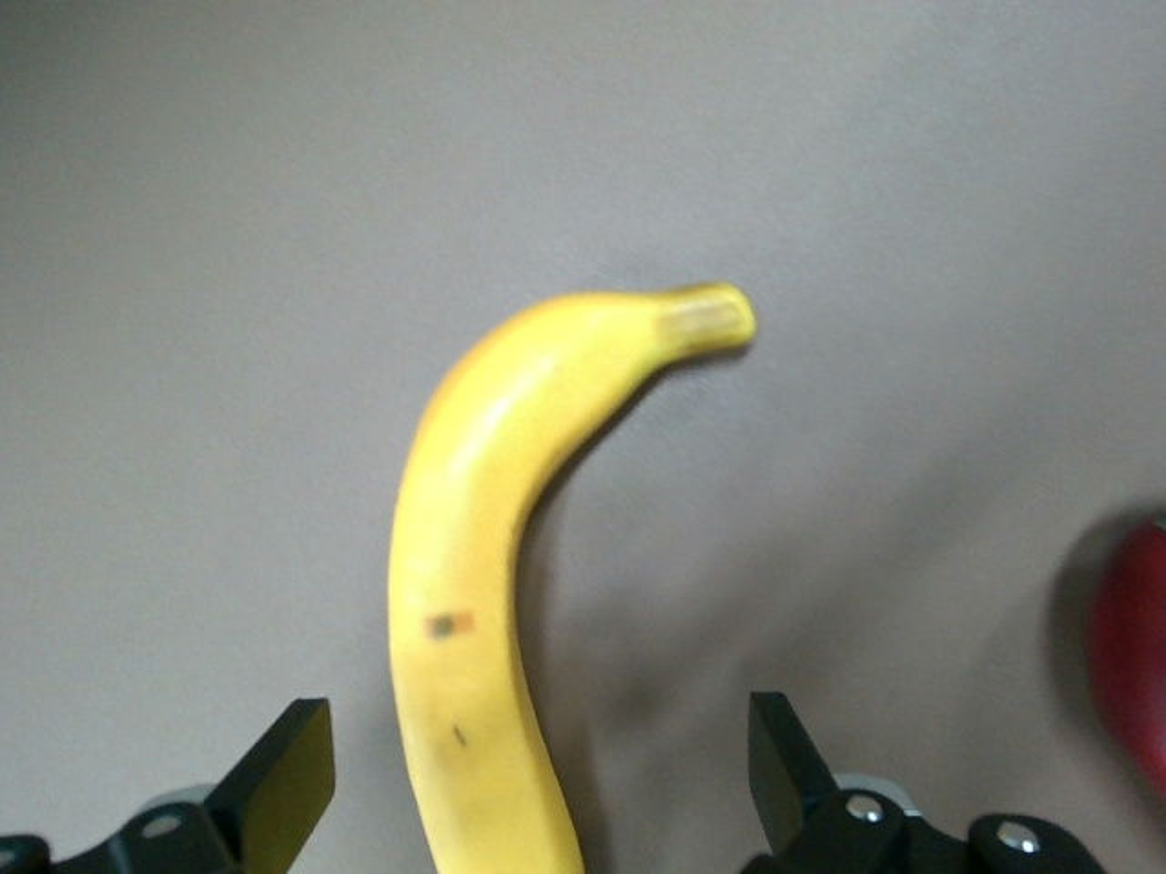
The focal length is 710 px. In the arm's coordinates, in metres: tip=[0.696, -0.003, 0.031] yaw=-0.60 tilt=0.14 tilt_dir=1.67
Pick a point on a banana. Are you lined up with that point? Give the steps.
Banana: at (556, 372)
Going straight down, the gripper lands at: (565, 665)
Offset right in the picture ≈ 0.004 m
Offset up in the picture ≈ 0.080 m
Picture right, in the arm's axes = (cos(yaw), sin(yaw)) = (cos(-0.60), sin(-0.60)) = (0.825, -0.565)
Picture up, in the arm's axes = (-sin(yaw), cos(yaw)) = (0.565, 0.825)
Move = offset right × picture right + offset up × picture up = 0.004 × (0.825, -0.565) + 0.080 × (0.565, 0.825) = (0.048, 0.064) m
New position = tip + move = (0.696, -0.003) + (0.048, 0.064) = (0.744, 0.061) m
Distance to move = √(0.048² + 0.064²) = 0.080 m
Lined up (within 0.02 m)? 0.080 ≥ 0.02, so no
